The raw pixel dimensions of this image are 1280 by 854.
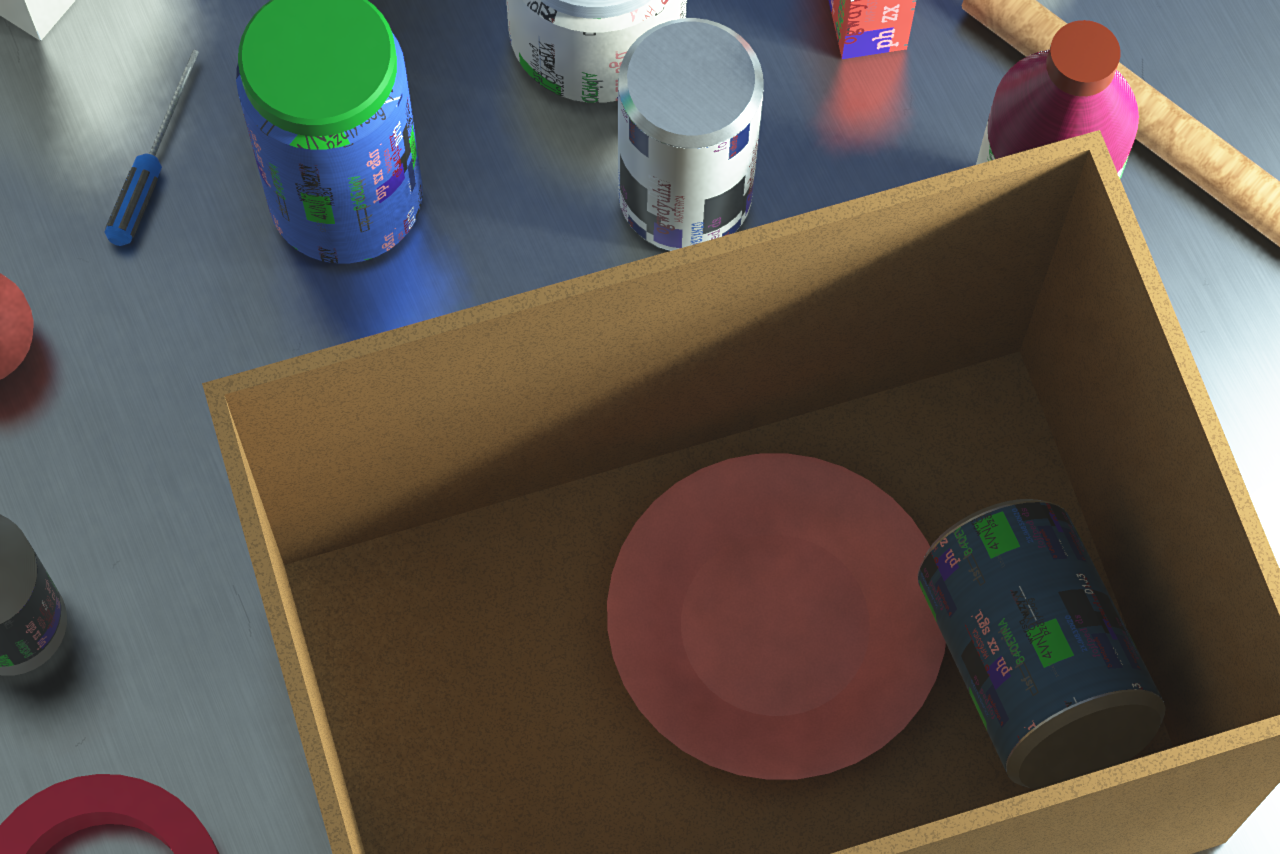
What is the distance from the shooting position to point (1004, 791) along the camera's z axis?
4.256 ft

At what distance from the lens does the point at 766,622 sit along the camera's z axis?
1.321 metres

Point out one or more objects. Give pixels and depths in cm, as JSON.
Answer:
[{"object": "jar", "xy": [330, 126], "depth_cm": 125.7}, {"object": "can", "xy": [688, 132], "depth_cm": 128.2}]

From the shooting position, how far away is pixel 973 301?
129.3 cm

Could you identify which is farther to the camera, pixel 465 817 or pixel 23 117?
pixel 23 117

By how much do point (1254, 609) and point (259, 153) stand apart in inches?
19.47

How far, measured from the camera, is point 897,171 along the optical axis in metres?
1.412

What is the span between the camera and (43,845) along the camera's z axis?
1.277 metres

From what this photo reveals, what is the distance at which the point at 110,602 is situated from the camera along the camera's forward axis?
52.33 inches

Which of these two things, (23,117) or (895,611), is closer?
(895,611)

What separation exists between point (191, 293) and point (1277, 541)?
531 mm

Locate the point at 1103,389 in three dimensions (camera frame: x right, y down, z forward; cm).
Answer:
(20.3, -1.6, 125.2)

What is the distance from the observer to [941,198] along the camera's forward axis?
3.842 feet

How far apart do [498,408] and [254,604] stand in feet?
0.580

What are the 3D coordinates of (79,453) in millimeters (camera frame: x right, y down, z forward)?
(-266, 13, 1355)

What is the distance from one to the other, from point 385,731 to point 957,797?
0.262m

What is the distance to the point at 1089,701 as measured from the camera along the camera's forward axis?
120.0 centimetres
